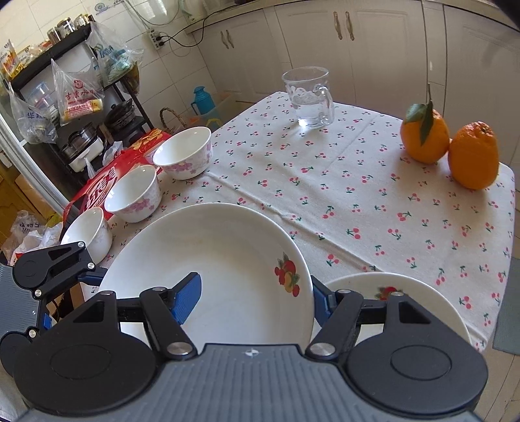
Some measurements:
**Question:** Which is more close to camera, the glazed bowl at pixel (177, 163) or the red carton at pixel (139, 154)?
**Answer:** the glazed bowl

**Question:** Tell me how wide the glazed bowl at pixel (177, 163) is.
**Answer:** approx. 88 millimeters

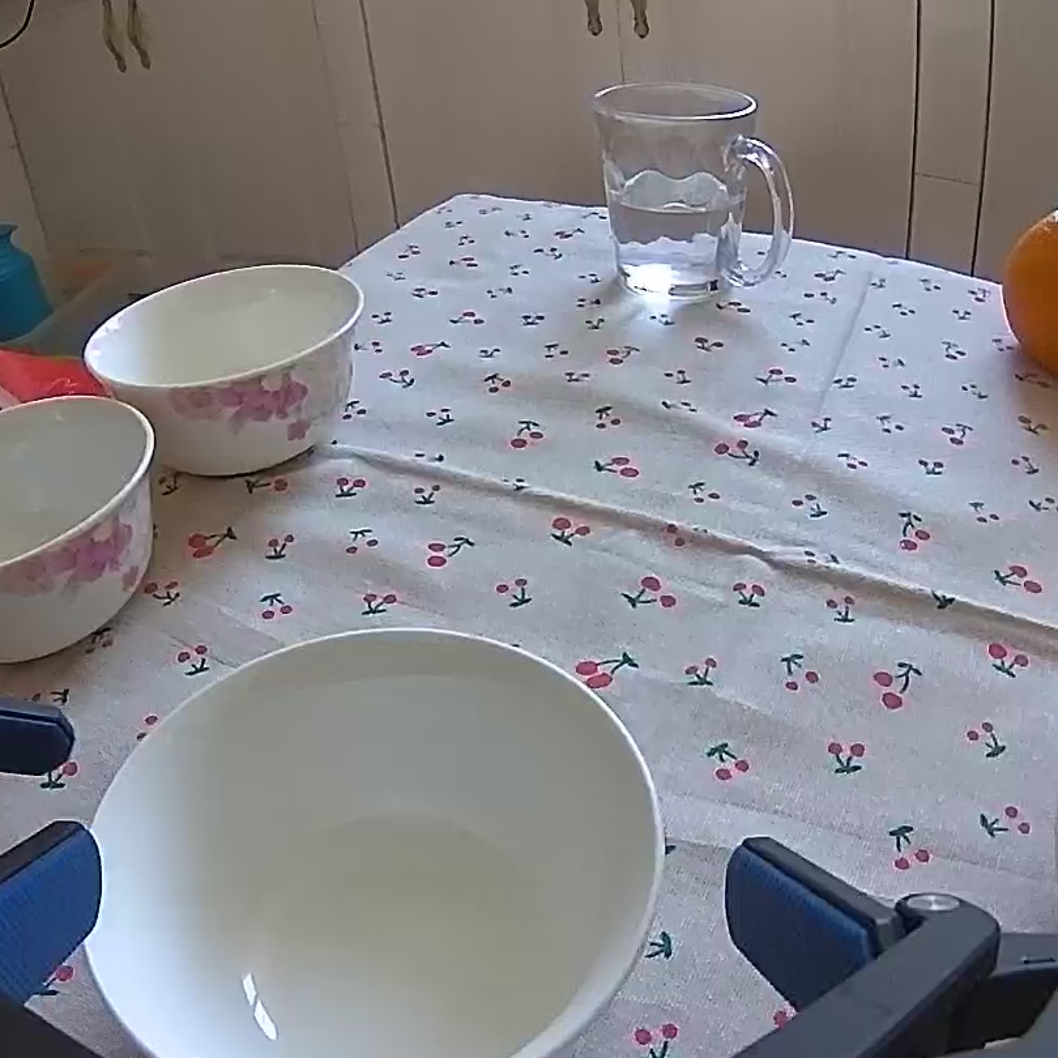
**Question:** Tell me how wide the floral bowl at pixel (256, 385) is.
**Answer:** approx. 85 millimeters

